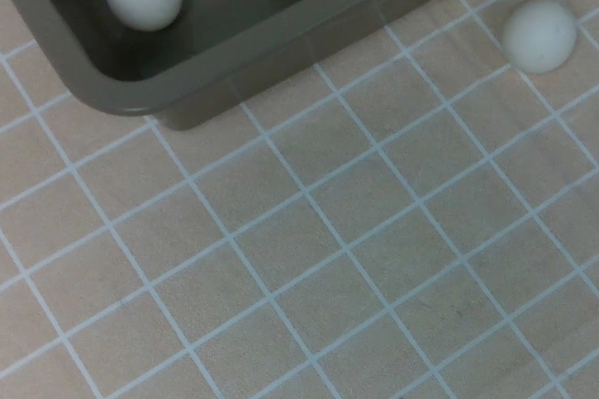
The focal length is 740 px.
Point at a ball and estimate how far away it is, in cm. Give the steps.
Pixel: (540, 25)
Edge pixels: (514, 11), (564, 61)
Size in pixels = √((564 − 514)² + (61 − 11)²) = 71 px
Real size ≈ 3.8 cm
Distance = focal length × real size / size in pixels = 740 × 3.8 / 71 = 39.6 cm
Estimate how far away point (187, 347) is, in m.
0.37
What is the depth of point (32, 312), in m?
0.38
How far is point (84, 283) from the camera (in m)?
0.38
